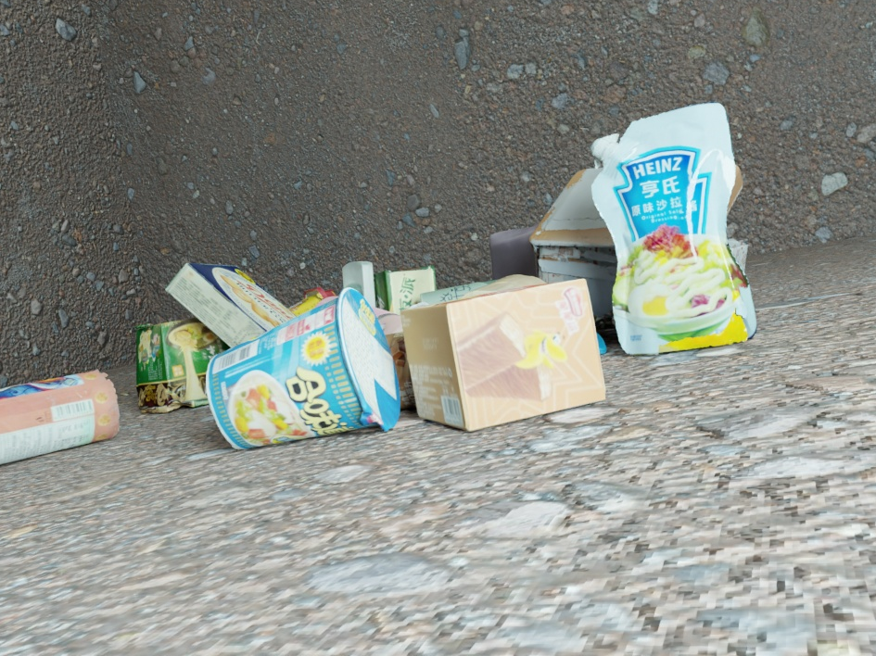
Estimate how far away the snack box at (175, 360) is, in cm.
103.6
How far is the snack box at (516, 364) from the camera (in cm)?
54.7
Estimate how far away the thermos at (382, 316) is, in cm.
95.4
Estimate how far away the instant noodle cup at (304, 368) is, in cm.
57.9
